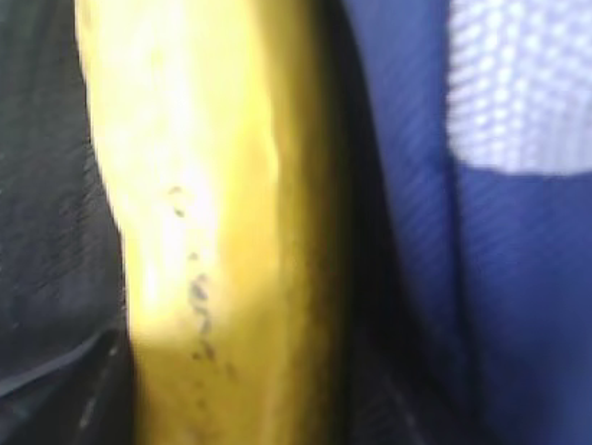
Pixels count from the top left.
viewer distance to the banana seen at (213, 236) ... 89 millimeters.
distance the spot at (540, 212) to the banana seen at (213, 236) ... 39 millimeters.
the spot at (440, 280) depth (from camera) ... 88 millimeters.
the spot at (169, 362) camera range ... 94 millimeters.
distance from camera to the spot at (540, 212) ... 83 millimeters.
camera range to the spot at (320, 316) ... 96 millimeters.
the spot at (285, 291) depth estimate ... 91 millimeters.
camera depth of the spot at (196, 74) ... 86 millimeters.
